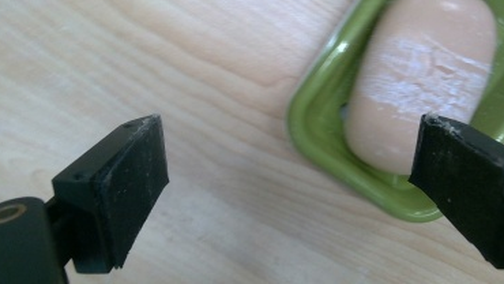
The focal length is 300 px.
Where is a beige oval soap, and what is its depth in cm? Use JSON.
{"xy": [425, 70], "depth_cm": 13.0}
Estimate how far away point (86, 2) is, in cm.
16.5
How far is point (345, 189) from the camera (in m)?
0.168
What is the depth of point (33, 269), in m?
0.047
